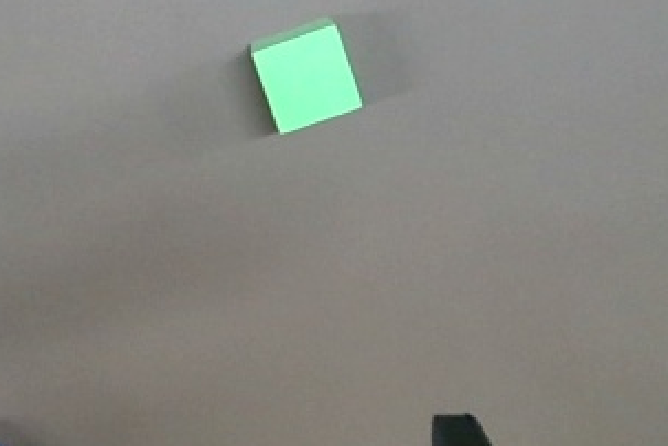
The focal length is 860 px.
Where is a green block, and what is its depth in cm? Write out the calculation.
Pixel: (303, 65)
Edges: (291, 31), (320, 119)
Apparent size = √((320 − 291)² + (119 − 31)²) = 93 px
True size ≈ 6.4 cm
Depth = focal length × true size ÷ apparent size = 860 × 6.4 ÷ 93 = 59.2 cm
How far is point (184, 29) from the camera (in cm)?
63.8
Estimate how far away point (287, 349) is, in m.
0.685
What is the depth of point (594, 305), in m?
0.677
